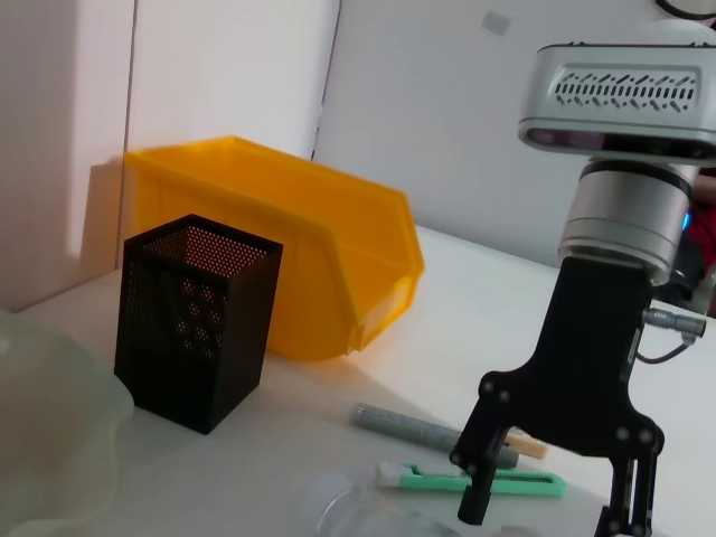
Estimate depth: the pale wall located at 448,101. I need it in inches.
33.8in
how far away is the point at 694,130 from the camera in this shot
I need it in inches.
10.5in
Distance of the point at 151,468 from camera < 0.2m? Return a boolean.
false
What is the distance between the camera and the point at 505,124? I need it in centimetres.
84.5cm
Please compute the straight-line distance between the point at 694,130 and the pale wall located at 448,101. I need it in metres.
0.614m
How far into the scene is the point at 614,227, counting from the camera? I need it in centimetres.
31.0cm
